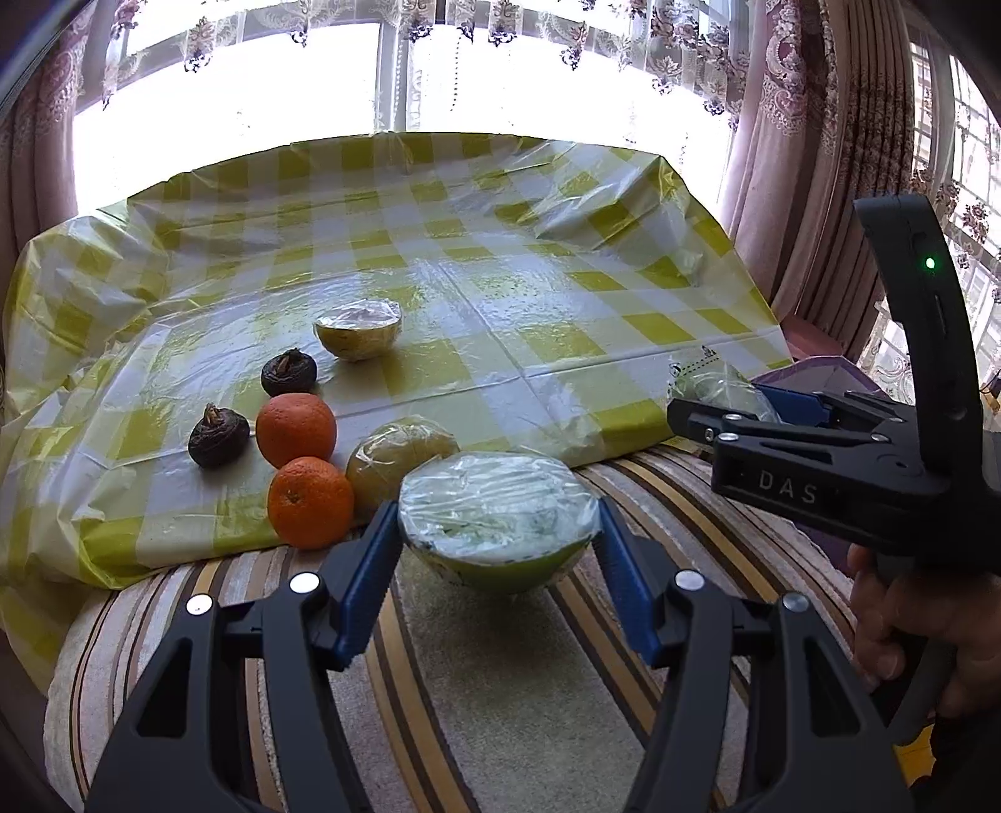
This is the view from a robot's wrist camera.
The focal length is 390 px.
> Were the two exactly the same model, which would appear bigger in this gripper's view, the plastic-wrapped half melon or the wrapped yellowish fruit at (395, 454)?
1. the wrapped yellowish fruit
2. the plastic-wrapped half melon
2
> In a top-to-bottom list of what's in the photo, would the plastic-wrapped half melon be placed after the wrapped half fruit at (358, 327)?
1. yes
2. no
1
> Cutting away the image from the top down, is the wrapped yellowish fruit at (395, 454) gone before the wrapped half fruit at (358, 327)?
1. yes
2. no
2
